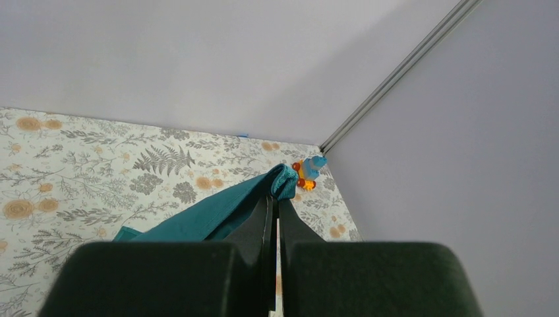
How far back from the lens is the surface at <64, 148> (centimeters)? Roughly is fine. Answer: 60 cm
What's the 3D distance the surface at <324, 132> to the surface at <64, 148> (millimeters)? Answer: 800 mm
